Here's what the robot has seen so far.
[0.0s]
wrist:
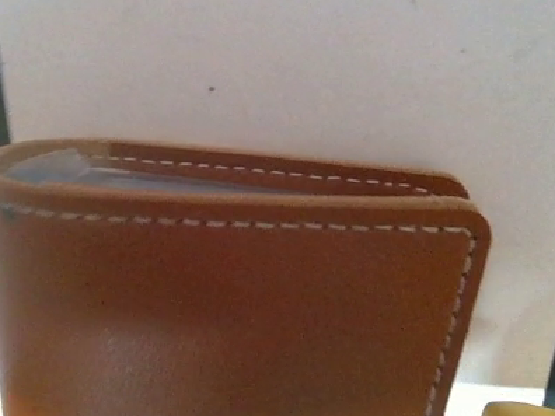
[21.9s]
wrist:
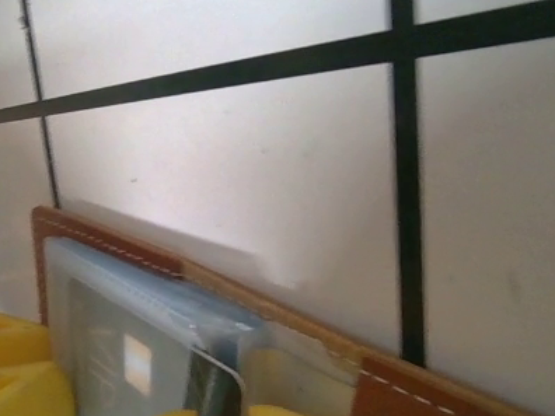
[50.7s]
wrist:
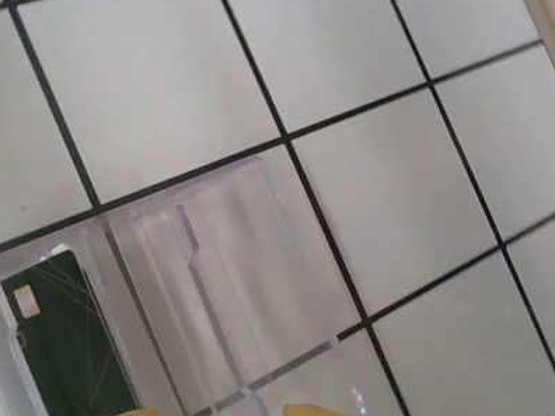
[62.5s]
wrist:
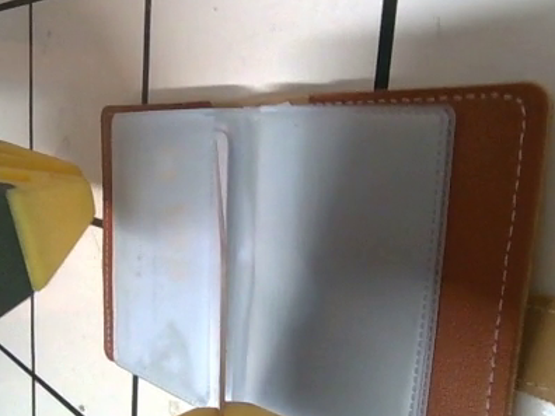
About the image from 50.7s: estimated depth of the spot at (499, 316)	31.6 cm
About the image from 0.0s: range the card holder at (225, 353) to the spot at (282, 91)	4.2 cm
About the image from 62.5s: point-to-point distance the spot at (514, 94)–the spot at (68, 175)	13.6 cm
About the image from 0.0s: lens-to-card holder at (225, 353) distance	7.4 cm
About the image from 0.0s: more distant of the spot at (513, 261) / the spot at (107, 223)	The spot at (513, 261)
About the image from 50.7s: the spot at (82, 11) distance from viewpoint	24.7 cm
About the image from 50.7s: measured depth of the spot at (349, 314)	27.6 cm
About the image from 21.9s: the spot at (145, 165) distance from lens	11.3 cm
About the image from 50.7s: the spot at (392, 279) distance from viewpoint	29.1 cm
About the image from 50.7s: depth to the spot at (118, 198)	23.8 cm
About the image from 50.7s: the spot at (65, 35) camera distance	24.2 cm
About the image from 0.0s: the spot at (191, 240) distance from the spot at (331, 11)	4.2 cm
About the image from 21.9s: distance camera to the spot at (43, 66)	13.2 cm
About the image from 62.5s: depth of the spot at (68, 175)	18.2 cm
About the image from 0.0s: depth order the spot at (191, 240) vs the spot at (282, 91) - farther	The spot at (282, 91)
